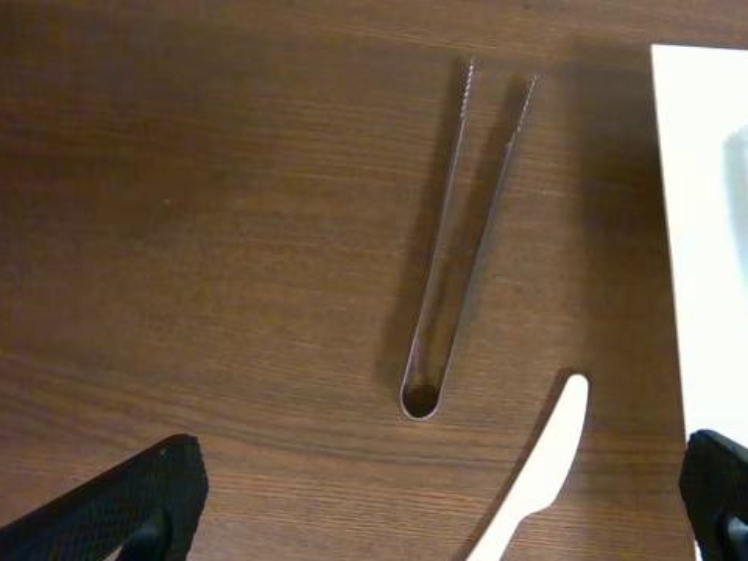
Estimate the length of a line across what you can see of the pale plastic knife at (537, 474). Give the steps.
True span ≈ 2.2 cm
Edges: (524, 467), (560, 487)
Span in pixels = sqrt((560 - 524)^2 + (487 - 467)^2) = 41 px
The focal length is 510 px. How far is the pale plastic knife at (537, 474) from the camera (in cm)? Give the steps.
Depth = focal length * true span / span in pixels = 510 * 2.2 / 41 = 27.4 cm
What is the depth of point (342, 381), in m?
0.28
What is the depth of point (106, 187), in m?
0.31
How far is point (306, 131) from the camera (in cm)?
32.4
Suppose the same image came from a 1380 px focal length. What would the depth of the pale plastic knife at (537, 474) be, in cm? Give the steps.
Depth = focal length * true span / span in pixels = 1380 * 2.2 / 41 = 74.0 cm
